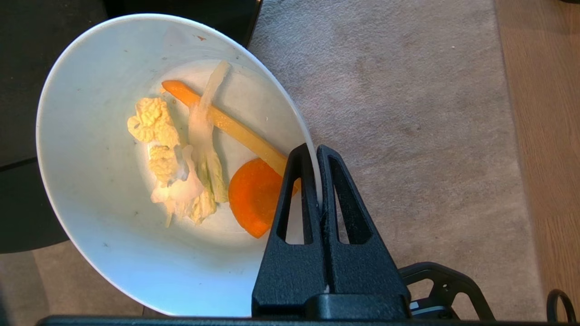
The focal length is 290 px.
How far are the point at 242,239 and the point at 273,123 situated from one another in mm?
70

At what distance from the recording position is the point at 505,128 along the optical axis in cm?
67.9

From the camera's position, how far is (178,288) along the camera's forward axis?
0.468 feet

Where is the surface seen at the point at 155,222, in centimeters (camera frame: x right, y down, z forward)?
(-7.6, 3.2, 16.2)

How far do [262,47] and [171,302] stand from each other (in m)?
0.755

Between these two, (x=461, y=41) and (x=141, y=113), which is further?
(x=461, y=41)

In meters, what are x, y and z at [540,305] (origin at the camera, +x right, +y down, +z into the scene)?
(0.627, 0.352, 0.726)

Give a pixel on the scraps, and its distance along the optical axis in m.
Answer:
(195, 163), 0.150 m

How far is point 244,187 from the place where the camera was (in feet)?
0.491

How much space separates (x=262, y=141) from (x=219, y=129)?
27 millimetres

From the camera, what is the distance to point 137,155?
0.159 m

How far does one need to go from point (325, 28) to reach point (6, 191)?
716 mm

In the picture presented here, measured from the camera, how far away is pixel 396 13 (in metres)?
0.722

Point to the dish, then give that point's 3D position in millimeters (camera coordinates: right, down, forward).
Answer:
[113, 235], at (-90, 36, 146)

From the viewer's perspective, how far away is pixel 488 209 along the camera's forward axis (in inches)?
27.99

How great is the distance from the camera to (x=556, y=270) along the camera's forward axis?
29.51 inches

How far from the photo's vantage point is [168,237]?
6.38 inches

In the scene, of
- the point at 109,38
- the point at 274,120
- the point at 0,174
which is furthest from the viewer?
the point at 0,174

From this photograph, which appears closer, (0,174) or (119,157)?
(119,157)

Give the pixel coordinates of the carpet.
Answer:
(399,113)
